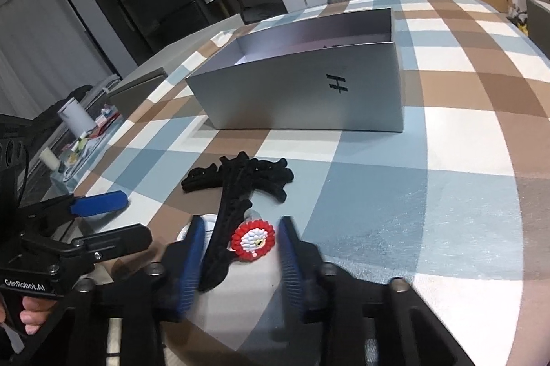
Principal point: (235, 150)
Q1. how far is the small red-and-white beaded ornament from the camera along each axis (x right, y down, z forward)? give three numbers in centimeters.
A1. (0.6, 3.8, 11.6)

